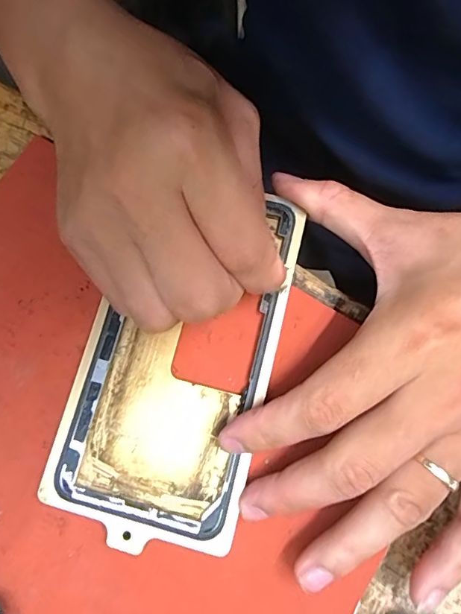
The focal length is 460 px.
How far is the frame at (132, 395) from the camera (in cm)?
20.9
